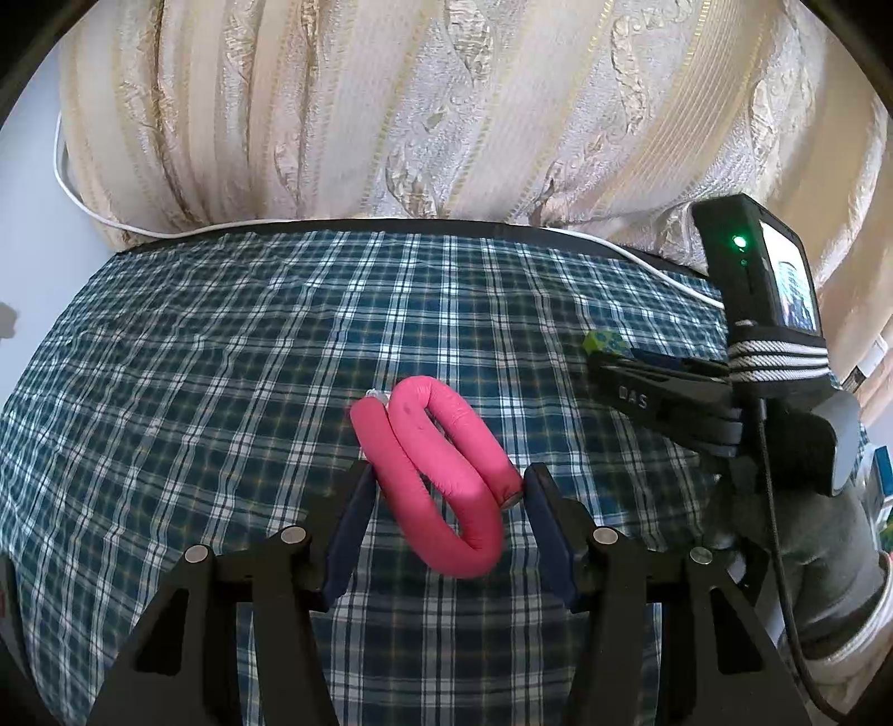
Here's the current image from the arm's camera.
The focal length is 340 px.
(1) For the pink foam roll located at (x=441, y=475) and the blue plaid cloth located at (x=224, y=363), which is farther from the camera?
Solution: The blue plaid cloth
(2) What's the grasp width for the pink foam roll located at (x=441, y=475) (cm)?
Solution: Around 4.5 cm
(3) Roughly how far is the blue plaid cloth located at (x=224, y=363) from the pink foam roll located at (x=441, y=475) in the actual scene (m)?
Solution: Around 0.185 m
